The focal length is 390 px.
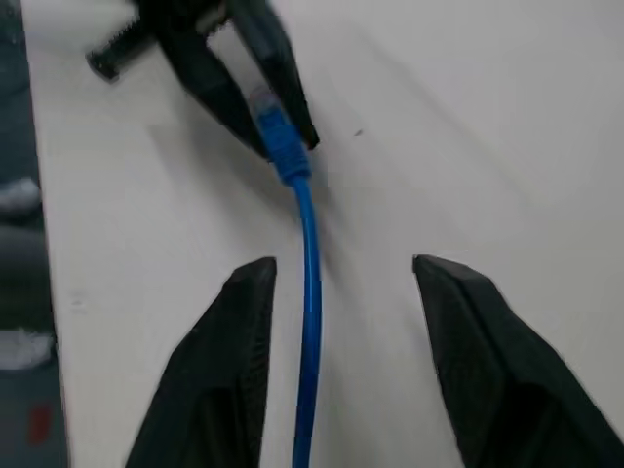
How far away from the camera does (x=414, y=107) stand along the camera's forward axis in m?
0.22

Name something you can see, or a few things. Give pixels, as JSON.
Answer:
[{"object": "cord", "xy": [307, 293]}]

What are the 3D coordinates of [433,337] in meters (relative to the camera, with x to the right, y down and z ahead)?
(0.030, 0.024, 0.091)

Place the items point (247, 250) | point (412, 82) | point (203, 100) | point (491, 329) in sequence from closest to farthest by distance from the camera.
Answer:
1. point (491, 329)
2. point (203, 100)
3. point (247, 250)
4. point (412, 82)

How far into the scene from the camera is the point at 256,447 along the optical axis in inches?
2.82

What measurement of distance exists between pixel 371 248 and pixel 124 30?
0.15 metres

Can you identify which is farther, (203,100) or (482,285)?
(203,100)

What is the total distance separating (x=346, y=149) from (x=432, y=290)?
0.435 ft

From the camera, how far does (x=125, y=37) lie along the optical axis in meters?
0.18

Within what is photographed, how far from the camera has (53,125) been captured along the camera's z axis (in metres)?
0.23

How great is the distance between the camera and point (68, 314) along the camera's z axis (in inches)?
6.81

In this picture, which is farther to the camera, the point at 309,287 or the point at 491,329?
the point at 309,287

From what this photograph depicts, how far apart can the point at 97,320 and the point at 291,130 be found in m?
0.12

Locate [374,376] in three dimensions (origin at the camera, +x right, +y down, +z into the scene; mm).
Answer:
(25, 52, 141)

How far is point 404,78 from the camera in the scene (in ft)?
0.76

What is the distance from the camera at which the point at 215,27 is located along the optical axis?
161 millimetres

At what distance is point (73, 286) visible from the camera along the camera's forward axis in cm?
17.9

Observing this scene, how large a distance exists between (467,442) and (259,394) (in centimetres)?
4.0
